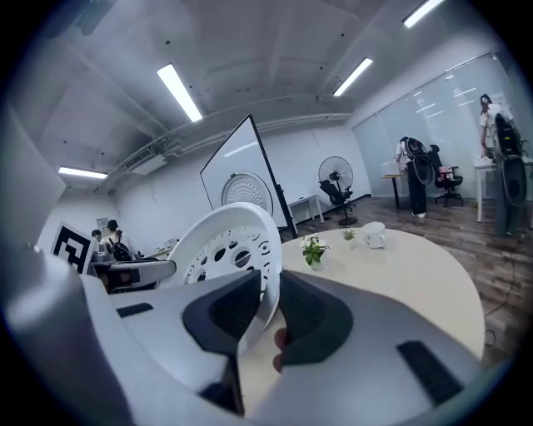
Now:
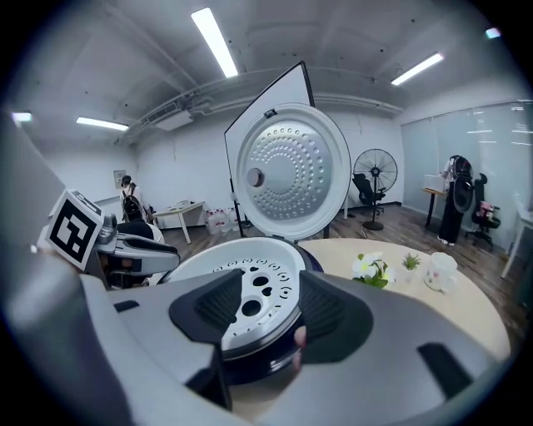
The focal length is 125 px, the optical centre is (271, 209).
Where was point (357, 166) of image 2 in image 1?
[321, 175]
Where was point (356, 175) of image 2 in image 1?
[322, 182]
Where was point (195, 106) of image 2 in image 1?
[167, 150]
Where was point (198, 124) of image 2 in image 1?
[172, 165]
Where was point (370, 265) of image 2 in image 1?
[307, 240]
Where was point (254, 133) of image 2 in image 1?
[227, 185]
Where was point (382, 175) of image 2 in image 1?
[342, 176]
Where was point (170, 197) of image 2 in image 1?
[155, 238]
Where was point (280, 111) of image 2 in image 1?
[237, 174]
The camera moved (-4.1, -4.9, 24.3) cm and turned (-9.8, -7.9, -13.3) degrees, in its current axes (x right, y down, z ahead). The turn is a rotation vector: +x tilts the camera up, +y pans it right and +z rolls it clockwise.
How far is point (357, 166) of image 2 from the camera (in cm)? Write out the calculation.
Same point in image 1: (321, 175)
Lens distortion: too large to triangulate
Depth by eye ≈ 212.2 cm
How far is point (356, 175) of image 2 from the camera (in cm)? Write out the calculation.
Same point in image 1: (322, 182)
Lens distortion: too large to triangulate
Depth by eye ≈ 247.3 cm
